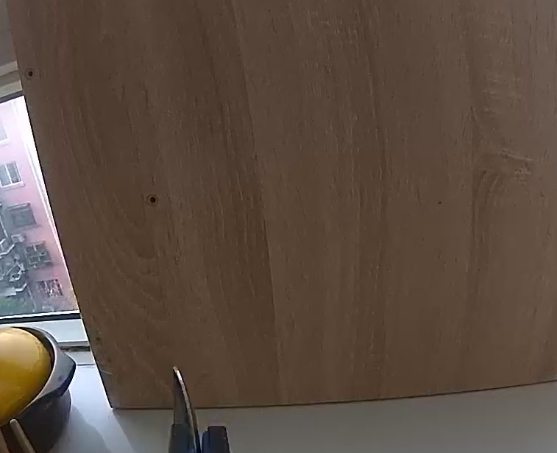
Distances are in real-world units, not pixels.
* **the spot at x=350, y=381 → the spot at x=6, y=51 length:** 42.5 centimetres
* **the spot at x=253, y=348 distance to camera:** 38.2 centimetres
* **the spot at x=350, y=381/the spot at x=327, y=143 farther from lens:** the spot at x=350, y=381
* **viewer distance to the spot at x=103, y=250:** 35.2 centimetres
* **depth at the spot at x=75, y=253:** 35.3 centimetres
